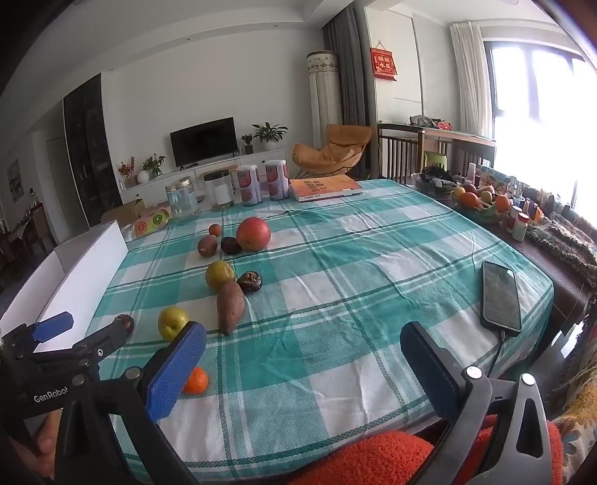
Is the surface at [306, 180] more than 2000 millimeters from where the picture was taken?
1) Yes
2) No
2

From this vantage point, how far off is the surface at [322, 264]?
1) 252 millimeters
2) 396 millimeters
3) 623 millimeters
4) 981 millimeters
2

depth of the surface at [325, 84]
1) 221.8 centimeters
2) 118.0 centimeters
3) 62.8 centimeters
1

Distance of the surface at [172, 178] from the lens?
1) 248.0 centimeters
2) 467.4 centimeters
1

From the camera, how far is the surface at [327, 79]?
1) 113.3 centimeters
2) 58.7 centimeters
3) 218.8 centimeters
3

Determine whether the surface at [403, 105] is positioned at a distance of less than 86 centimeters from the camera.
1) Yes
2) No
2

